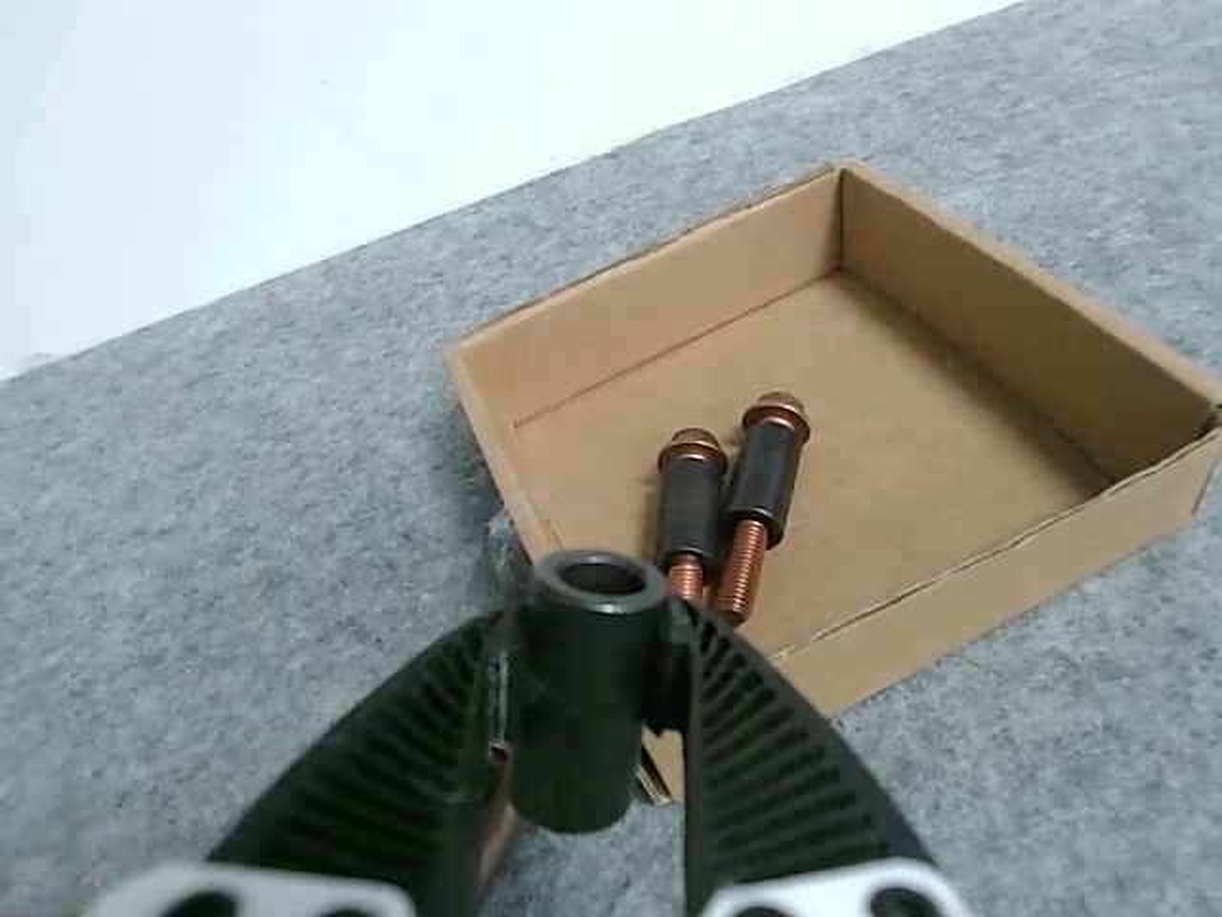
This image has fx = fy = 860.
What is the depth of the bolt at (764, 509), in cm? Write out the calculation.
Actual size ≈ 1.7 cm
Edges: (727, 502), (786, 514)
Apparent size = √((786 - 727)² + (514 - 502)²) = 60 px
Depth = focal length × actual size / apparent size = 860 × 1.7 / 60 = 24.4 cm
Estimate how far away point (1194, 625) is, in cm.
19.8
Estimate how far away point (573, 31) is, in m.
0.408
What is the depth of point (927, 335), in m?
0.283
